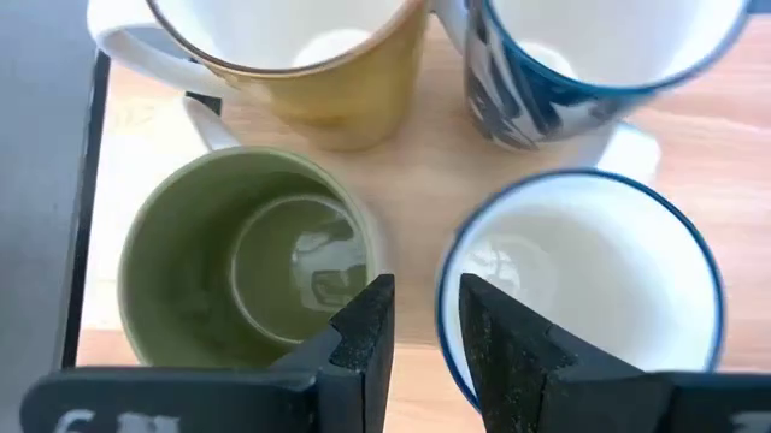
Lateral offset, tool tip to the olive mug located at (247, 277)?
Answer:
Left: 0.090 m
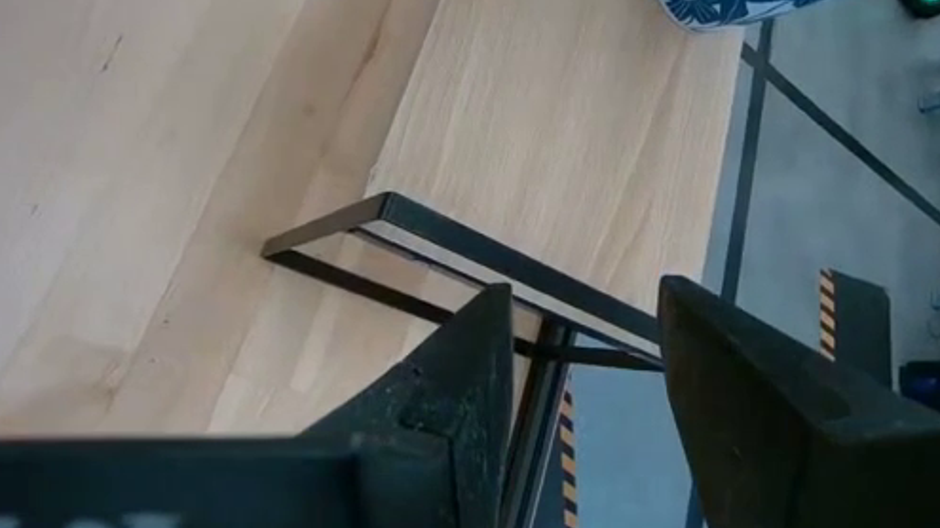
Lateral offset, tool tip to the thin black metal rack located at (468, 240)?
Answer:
Left: 0.027 m
